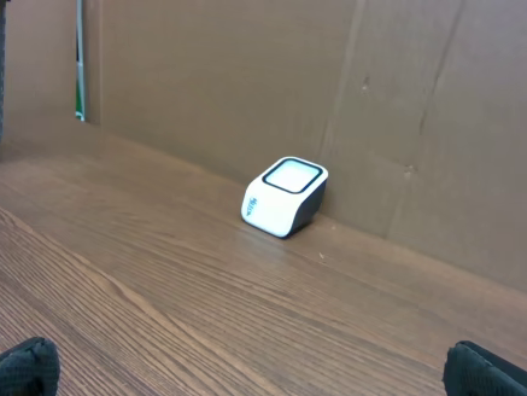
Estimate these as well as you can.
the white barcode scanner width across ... 112 mm
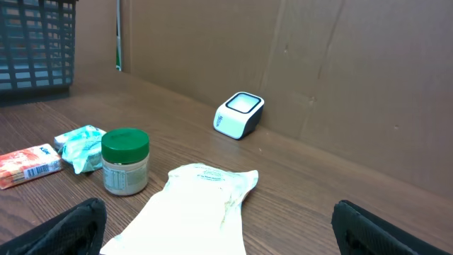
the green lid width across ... 62 mm
